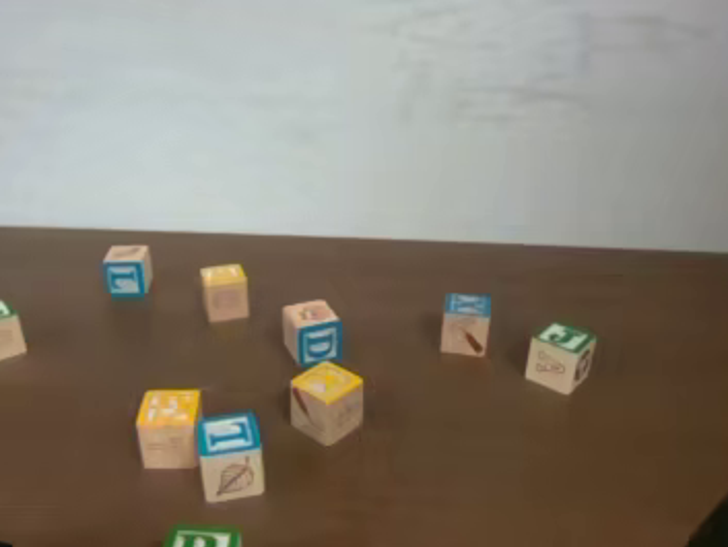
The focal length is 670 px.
1. Suppose a robot must pull the small cube at pixel (561, 351), not push it, so it ends up further off-centre in the image. Which side of the small cube at pixel (561, 351) should the gripper hold, left or right?
right
2. Suppose the image is mirrored so that its left and right trade places. Is the small cube at pixel (561, 351) then on the right or left side?
left
